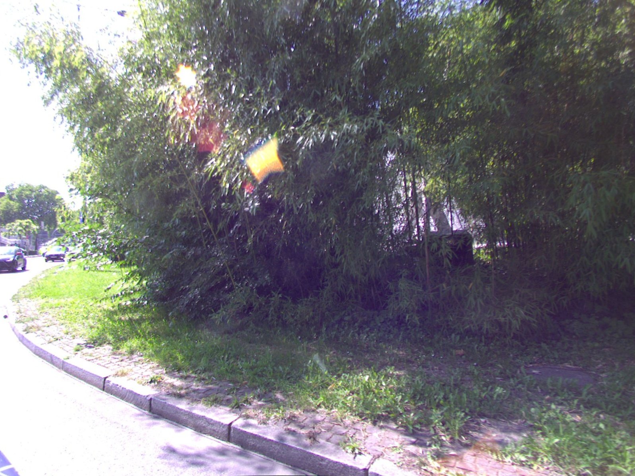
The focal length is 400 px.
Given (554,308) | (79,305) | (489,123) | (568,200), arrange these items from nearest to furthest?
(489,123) → (568,200) → (554,308) → (79,305)

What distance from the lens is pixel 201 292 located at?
7.00 meters

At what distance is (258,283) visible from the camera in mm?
5888

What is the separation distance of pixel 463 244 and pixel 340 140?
1728 millimetres

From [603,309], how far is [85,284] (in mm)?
12405

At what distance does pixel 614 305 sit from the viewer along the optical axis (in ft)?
17.1

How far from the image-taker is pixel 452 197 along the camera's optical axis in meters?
4.26

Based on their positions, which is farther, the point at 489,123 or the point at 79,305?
the point at 79,305

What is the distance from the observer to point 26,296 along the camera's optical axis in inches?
387

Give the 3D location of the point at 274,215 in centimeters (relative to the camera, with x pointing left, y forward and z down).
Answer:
(60, 537, -30)

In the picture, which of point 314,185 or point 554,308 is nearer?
point 314,185

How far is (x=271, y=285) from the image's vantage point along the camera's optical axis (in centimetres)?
560

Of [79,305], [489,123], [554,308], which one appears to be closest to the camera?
[489,123]

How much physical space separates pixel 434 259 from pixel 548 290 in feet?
4.64

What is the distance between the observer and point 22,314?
7331 mm

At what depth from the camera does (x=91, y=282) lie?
12.0 meters

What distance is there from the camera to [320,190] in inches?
197

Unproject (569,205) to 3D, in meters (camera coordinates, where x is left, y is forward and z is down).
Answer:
(-2.87, 4.77, -0.37)

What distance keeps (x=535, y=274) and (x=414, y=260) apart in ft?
4.65

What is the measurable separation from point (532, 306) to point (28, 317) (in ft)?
26.2

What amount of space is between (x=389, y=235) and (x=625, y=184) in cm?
245

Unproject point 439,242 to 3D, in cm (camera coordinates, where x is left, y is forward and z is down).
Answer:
(-150, 502, 5)
